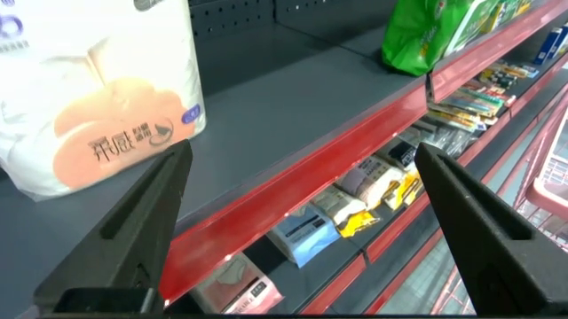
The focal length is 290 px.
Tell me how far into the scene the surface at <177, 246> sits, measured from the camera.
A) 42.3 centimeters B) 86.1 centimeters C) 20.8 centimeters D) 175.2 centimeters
C) 20.8 centimeters
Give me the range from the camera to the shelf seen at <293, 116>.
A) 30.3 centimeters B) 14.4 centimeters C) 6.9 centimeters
A) 30.3 centimeters
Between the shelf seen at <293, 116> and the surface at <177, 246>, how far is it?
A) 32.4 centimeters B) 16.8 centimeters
B) 16.8 centimeters
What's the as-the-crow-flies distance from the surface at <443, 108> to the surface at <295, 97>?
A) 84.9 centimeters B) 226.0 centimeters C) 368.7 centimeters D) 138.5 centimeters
A) 84.9 centimeters
